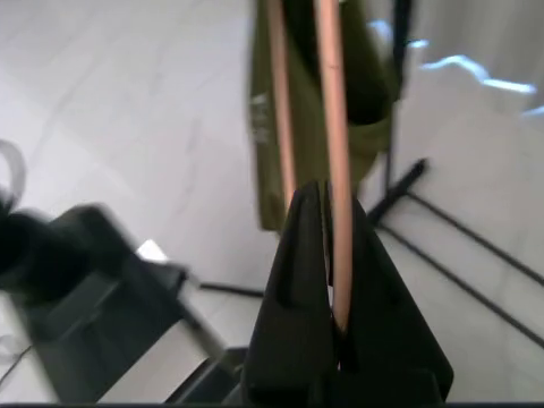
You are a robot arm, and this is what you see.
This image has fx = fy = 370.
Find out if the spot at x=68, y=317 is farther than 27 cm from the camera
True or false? True
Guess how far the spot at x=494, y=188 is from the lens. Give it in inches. 43.3 in, roughly.
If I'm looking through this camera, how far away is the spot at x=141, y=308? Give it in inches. 15.3 in.
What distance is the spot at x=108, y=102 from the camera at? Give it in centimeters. Close to 168.2 cm.
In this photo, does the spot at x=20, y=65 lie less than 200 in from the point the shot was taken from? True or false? True
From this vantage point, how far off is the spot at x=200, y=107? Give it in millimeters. The spot at x=200, y=107 sits about 1545 mm away.
